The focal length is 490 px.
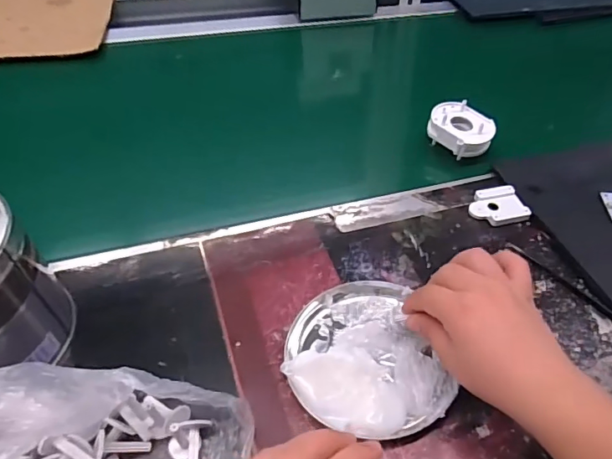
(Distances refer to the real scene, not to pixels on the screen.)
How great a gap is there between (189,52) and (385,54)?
0.364 metres

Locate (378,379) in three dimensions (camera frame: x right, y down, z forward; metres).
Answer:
(0.052, 0.106, 0.335)

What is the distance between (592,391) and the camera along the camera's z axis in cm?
26.5

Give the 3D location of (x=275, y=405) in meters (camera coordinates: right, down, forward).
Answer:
(-0.021, 0.124, 0.340)

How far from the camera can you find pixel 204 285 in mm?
418

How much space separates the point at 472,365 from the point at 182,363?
0.688 ft

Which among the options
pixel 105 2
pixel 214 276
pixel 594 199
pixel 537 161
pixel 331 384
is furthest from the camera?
pixel 105 2

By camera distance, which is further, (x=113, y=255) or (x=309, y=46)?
(x=309, y=46)

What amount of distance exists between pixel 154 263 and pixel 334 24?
0.540 meters

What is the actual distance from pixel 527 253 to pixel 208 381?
0.300 m

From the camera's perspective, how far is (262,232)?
459 millimetres

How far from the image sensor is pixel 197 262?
1.425 ft

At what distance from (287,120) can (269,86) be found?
0.075 metres

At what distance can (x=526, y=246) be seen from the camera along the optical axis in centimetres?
43.8

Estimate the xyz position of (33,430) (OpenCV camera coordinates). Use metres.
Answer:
(-0.134, 0.101, 0.257)

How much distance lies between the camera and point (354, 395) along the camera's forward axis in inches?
12.63

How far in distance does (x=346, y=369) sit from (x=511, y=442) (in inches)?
4.91

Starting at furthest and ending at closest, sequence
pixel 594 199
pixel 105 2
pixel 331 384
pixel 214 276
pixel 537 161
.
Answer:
pixel 105 2
pixel 537 161
pixel 594 199
pixel 214 276
pixel 331 384

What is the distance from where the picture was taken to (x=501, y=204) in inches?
18.45

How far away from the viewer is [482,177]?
50.7 centimetres

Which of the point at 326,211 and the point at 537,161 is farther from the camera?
the point at 537,161

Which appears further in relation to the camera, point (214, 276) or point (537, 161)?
point (537, 161)

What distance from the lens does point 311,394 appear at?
0.326 meters
